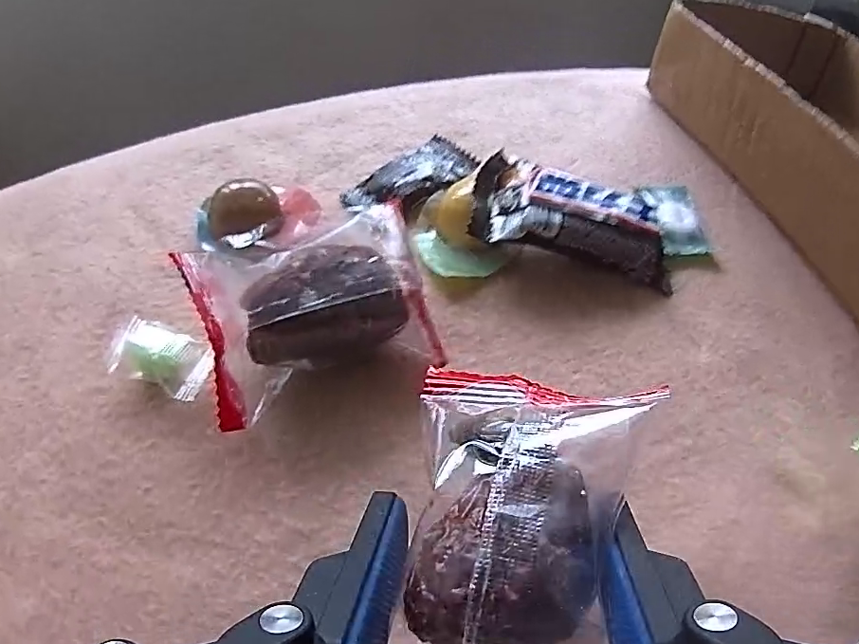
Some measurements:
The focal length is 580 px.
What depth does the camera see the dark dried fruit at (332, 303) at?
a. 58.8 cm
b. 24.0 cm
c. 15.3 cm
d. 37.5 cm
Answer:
c.
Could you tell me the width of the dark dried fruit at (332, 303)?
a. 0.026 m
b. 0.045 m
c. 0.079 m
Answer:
b.
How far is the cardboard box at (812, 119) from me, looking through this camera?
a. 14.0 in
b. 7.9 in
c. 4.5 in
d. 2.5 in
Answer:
b.
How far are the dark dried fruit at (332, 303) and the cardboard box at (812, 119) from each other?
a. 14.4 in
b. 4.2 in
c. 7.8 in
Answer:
c.
